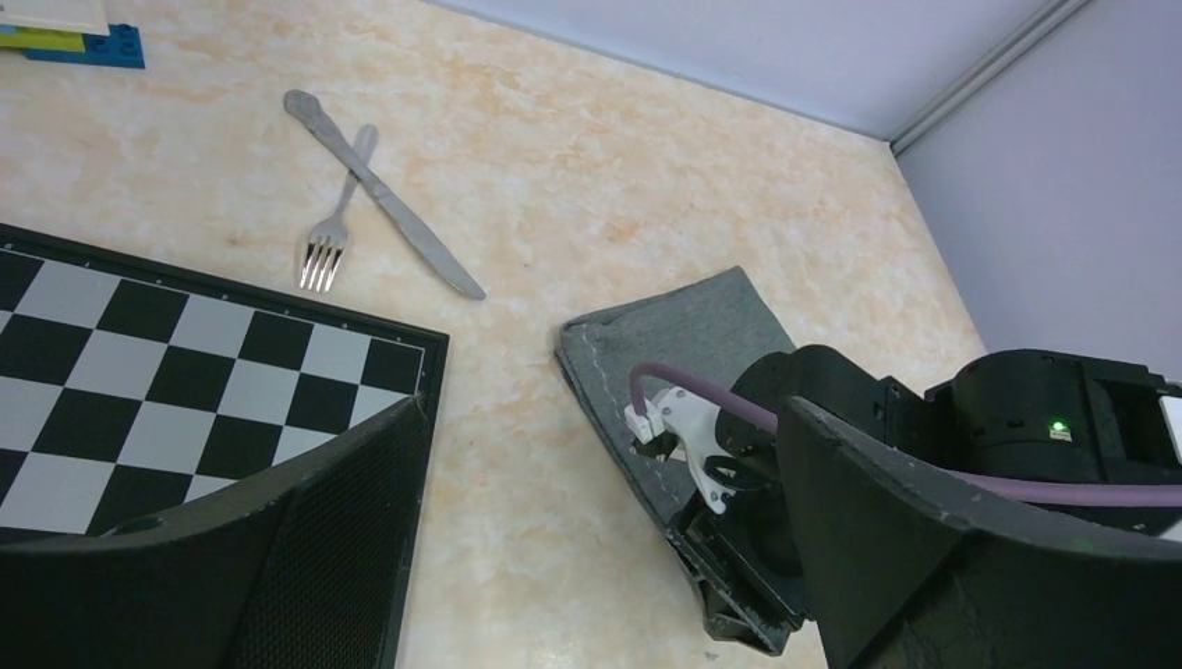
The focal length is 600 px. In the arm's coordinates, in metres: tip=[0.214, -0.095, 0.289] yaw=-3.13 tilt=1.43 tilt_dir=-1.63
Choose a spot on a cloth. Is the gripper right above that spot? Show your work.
Cloth: at (703, 328)
Spot straight below the gripper: (400, 582)
Gap right in the image ≈ 0.235 m
Gap up in the image ≈ 0.238 m
Image right, in the arm's axes = (cos(yaw), sin(yaw)) = (cos(-3.13), sin(-3.13)) = (-1.000, -0.012)
Image up, in the arm's axes = (-sin(yaw), cos(yaw)) = (0.012, -1.000)
Move = gap right × image right + gap up × image up = 0.235 × (-1.000, -0.012) + 0.238 × (0.012, -1.000) = (-0.232, -0.241) m
New position = tip + move = (0.214, -0.095) + (-0.232, -0.241) = (-0.018, -0.336) m
Distance to move = √((-0.232)² + (-0.241)²) = 0.335 m
Lined up (within 0.02 m)? 0.335 ≥ 0.02, so no
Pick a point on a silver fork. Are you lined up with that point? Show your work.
Silver fork: at (331, 236)
Spot straight below the gripper: (400, 582)
Gap right in the image ≈ -0.090 m
Gap up in the image ≈ 0.226 m
Image right, in the arm's axes = (cos(yaw), sin(yaw)) = (cos(-3.13), sin(-3.13)) = (-1.000, -0.012)
Image up, in the arm's axes = (-sin(yaw), cos(yaw)) = (0.012, -1.000)
Move = gap right × image right + gap up × image up = -0.090 × (-1.000, -0.012) + 0.226 × (0.012, -1.000) = (0.093, -0.225) m
New position = tip + move = (0.214, -0.095) + (0.093, -0.225) = (0.307, -0.320) m
Distance to move = √(0.093² + (-0.225)²) = 0.243 m
Lined up (within 0.02 m)? 0.243 ≥ 0.02, so no
